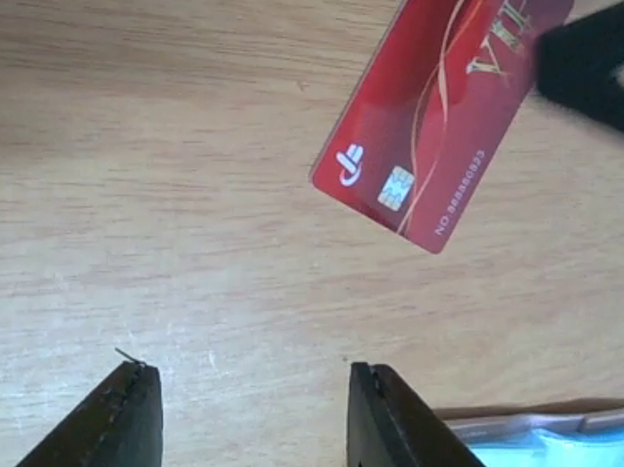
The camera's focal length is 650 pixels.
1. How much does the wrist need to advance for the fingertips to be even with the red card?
97 mm
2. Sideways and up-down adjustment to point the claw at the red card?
right 50 mm / up 17 mm
